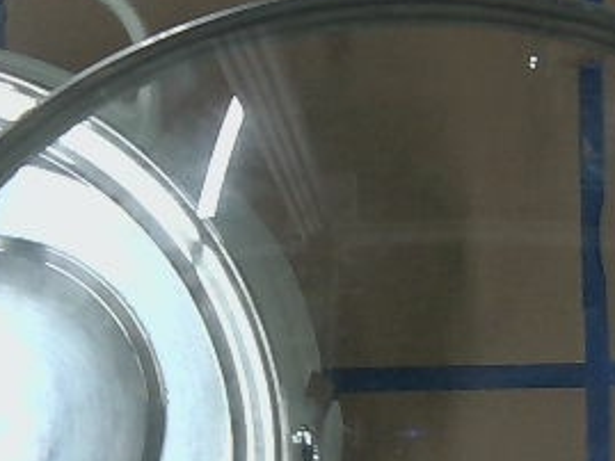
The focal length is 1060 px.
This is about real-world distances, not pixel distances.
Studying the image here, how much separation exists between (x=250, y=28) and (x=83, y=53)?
0.784ft

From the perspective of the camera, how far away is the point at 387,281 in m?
0.428

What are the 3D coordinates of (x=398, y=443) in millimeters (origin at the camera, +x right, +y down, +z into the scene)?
(37, 87, 428)

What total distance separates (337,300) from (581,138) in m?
0.116

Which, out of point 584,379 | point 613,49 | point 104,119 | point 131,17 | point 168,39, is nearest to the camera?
point 613,49

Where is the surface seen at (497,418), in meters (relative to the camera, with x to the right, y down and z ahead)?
(0.077, 0.077, 0.426)

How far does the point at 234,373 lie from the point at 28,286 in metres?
0.107

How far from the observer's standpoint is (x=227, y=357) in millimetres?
307

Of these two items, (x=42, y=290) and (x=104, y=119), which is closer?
(x=104, y=119)

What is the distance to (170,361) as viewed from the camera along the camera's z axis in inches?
14.75

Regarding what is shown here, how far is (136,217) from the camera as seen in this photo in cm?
30.4

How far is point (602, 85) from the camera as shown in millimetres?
385

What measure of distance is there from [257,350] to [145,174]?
0.059 metres

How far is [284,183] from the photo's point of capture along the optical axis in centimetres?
40.6

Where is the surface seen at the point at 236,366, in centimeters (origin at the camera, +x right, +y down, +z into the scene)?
(-2.0, 3.9, 30.6)

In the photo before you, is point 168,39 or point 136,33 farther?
point 136,33

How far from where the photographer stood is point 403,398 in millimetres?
428

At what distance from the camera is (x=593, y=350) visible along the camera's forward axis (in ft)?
1.391

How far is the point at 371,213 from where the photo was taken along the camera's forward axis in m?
0.410

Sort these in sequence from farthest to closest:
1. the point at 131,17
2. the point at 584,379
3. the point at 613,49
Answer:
1. the point at 584,379
2. the point at 131,17
3. the point at 613,49

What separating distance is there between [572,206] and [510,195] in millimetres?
28

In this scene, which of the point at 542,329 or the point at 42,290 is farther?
the point at 542,329

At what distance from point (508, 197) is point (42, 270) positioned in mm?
175
